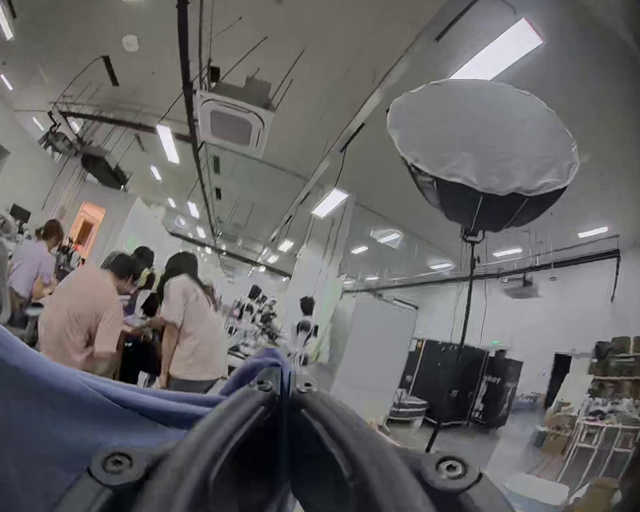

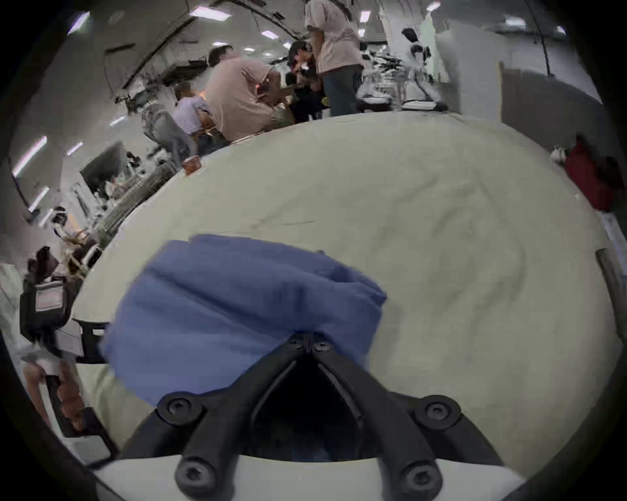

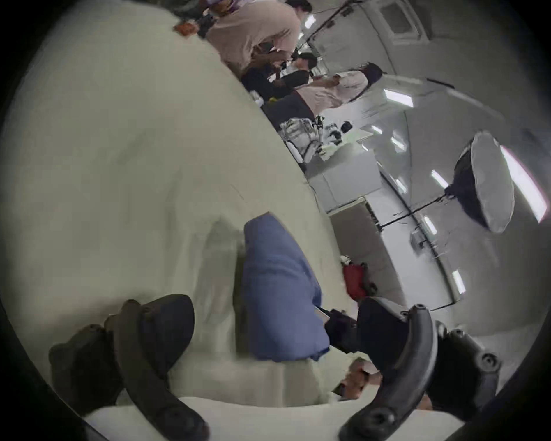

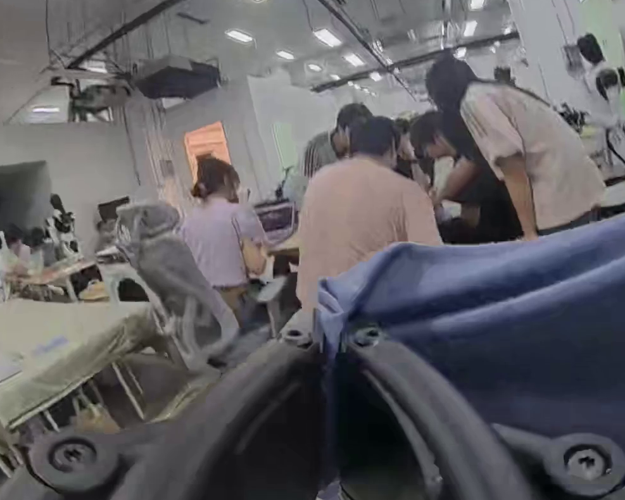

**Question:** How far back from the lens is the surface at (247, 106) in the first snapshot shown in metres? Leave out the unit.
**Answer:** 2.39

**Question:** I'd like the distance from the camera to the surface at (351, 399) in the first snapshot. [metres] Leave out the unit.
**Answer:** 2.66

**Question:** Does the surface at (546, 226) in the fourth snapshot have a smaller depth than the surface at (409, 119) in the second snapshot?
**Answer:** no

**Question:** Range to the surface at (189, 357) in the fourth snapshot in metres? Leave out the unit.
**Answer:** 1.54

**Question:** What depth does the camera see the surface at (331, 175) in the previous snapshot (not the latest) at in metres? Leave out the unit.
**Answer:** 3.22

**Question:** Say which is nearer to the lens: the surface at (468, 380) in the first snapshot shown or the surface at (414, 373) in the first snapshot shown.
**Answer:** surface at (468, 380) in the first snapshot shown

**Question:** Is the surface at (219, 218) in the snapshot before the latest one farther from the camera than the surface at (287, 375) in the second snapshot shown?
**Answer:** yes

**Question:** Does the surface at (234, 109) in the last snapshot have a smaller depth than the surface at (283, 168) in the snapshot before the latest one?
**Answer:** no

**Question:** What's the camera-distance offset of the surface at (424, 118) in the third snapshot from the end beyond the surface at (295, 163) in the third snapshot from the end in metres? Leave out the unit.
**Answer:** 0.15

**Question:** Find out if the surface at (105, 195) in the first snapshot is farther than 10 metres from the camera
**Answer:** no

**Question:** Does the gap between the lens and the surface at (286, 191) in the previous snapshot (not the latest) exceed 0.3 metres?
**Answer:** yes

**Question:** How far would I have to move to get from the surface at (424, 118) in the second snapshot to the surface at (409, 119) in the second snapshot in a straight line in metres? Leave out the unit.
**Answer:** 0.09

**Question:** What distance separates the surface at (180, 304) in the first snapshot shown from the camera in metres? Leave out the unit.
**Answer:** 1.05

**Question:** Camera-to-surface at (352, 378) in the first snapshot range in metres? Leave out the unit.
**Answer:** 2.74

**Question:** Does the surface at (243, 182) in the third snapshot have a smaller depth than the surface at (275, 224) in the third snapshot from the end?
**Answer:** no

